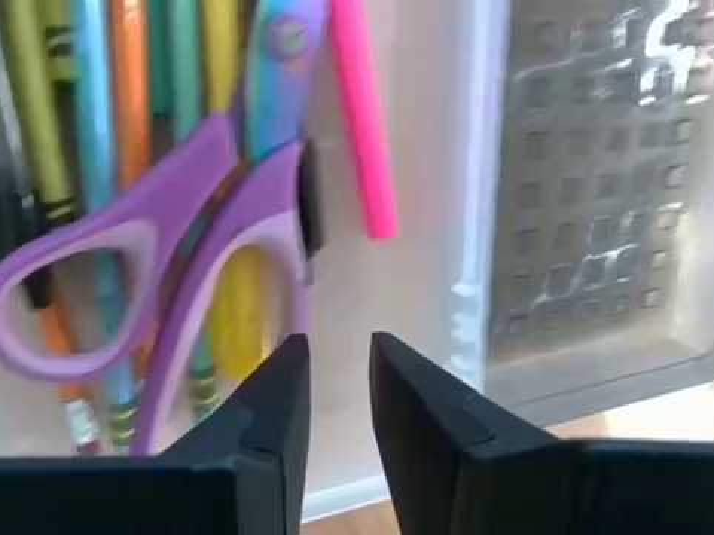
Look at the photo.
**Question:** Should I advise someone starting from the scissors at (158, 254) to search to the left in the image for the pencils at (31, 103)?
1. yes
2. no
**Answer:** 1

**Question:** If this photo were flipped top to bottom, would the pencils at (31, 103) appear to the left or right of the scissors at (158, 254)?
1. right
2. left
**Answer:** 2

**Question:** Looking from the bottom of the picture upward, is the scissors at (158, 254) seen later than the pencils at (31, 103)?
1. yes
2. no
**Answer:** 2

